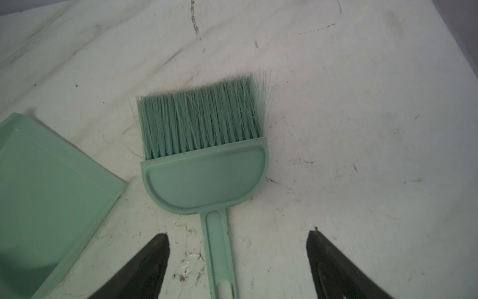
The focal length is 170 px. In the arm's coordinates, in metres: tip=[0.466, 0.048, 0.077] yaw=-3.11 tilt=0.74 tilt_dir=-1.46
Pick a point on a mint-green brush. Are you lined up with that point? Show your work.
Mint-green brush: pixel (204, 155)
Spot straight below the gripper: (239, 223)
Gap right in the picture ~ -0.032 m
Gap up in the picture ~ 0.058 m
Picture right, in the arm's axes = (cos(yaw), sin(yaw)) = (cos(-3.11), sin(-3.11)) = (-1.000, -0.032)
Picture up, in the arm's axes = (-sin(yaw), cos(yaw)) = (0.032, -1.000)
Move = gap right * picture right + gap up * picture up = -0.032 * (-1.000, -0.032) + 0.058 * (0.032, -1.000) = (0.034, -0.057) m
Target = tip + move = (0.466, 0.048) + (0.034, -0.057) = (0.500, -0.009) m
Distance to move = sqrt(0.034**2 + (-0.057)**2) = 0.066 m
Lined up (within 0.02 m)? 0.066 >= 0.02, so no
